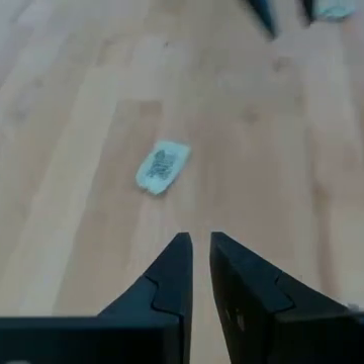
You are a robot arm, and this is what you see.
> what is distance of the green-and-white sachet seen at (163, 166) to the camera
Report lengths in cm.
28.8 centimeters
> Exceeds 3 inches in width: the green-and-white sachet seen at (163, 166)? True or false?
false
